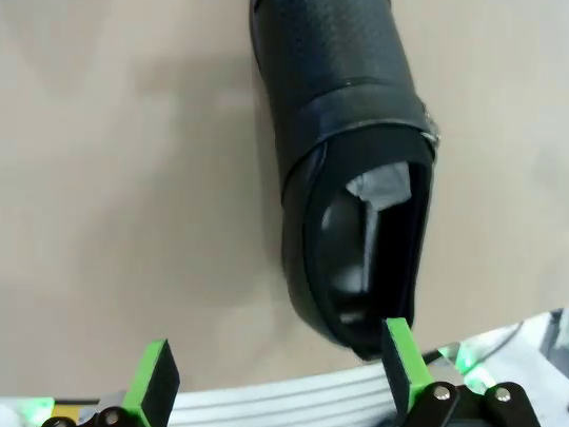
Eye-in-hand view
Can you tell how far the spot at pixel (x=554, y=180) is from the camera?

roughly 32.2 cm

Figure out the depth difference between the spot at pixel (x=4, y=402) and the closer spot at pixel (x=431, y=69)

roughly 10.5 cm

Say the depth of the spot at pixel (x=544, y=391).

roughly 43.8 cm

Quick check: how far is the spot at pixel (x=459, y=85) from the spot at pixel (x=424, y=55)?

roughly 4.0 cm

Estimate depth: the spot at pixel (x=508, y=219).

roughly 31.4 cm

